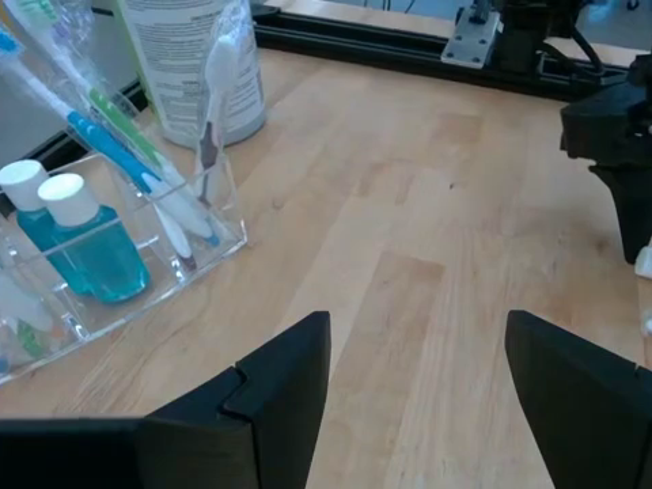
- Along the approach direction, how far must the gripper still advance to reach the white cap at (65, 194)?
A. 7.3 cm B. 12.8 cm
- B
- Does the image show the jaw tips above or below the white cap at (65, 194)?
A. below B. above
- A
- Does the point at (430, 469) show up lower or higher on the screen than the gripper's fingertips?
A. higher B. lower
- B
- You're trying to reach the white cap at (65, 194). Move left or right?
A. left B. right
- A
